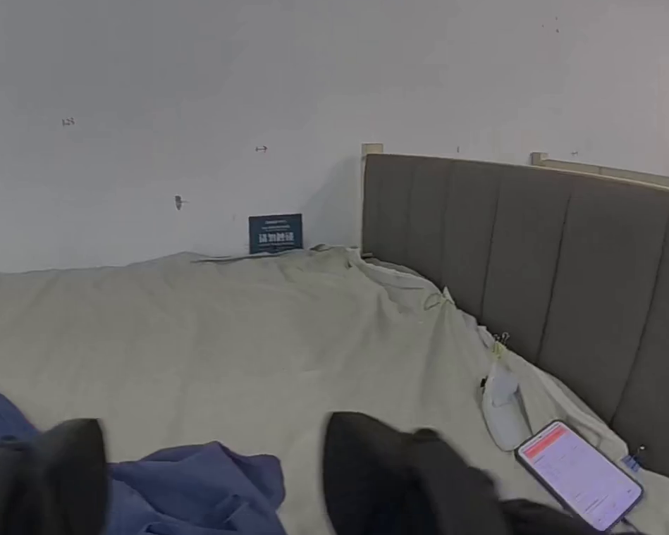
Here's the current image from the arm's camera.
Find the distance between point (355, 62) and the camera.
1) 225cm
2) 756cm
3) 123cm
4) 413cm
3

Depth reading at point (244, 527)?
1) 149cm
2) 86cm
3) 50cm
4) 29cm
4

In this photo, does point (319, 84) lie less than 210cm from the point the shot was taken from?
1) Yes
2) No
1

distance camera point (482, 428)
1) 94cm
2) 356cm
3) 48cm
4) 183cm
3

